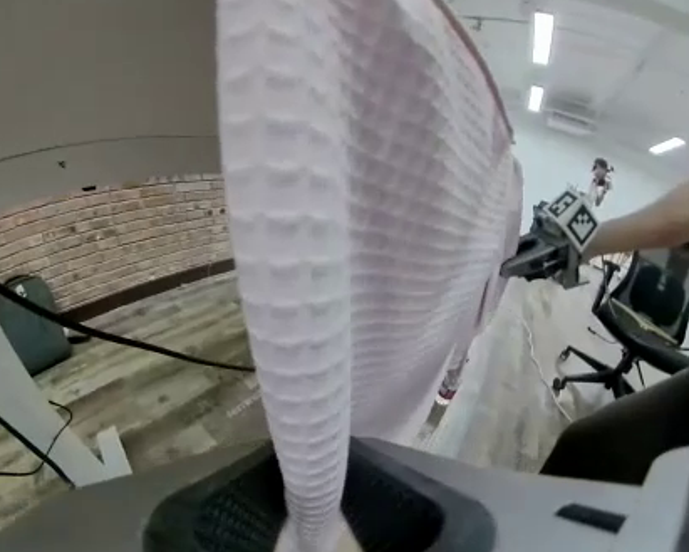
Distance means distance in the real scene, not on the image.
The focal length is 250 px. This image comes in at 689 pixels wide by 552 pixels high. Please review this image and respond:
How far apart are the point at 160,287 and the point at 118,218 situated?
0.491 metres

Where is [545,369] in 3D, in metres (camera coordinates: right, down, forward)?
(1.113, 0.466, 1.151)

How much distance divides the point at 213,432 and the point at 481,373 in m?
1.141

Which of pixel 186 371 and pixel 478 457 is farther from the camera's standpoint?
pixel 186 371

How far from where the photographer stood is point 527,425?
809mm

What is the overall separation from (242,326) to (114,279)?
806 mm

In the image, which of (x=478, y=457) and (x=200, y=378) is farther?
(x=200, y=378)

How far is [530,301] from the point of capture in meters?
1.981

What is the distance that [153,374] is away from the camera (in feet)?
2.576

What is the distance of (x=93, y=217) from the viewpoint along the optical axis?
2.995 ft

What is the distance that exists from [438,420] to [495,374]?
0.466 meters

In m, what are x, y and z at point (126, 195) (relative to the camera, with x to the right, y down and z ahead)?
(-1.117, -0.470, 1.040)

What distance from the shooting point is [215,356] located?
0.955 m

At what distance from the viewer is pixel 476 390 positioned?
0.954m

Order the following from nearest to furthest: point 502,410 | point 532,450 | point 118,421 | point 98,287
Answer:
point 118,421
point 532,450
point 502,410
point 98,287

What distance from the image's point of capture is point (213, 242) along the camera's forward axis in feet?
5.250

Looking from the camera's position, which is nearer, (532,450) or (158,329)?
(532,450)

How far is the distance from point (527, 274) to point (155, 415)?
1101 mm

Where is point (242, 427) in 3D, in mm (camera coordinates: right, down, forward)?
(-332, 496, 696)

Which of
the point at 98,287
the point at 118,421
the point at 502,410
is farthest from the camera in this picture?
the point at 98,287

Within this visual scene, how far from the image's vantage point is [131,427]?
22.38 inches

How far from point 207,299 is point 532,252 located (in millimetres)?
1495

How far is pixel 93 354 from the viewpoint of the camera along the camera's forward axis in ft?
2.549
